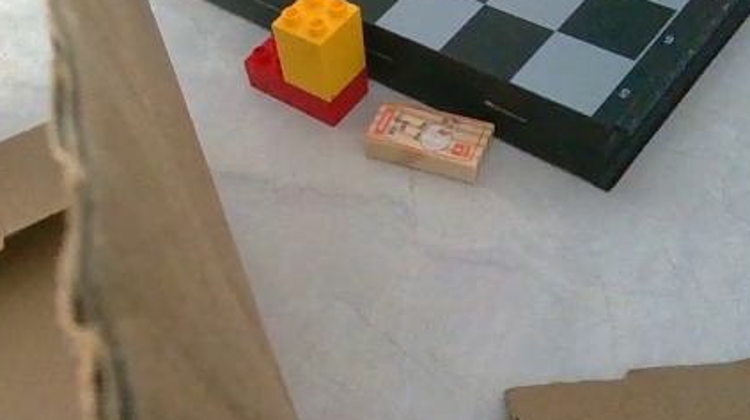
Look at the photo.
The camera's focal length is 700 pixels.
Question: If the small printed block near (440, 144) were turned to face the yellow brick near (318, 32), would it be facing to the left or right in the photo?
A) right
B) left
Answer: B

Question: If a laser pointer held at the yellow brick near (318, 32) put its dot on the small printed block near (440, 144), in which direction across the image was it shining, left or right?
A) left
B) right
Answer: B

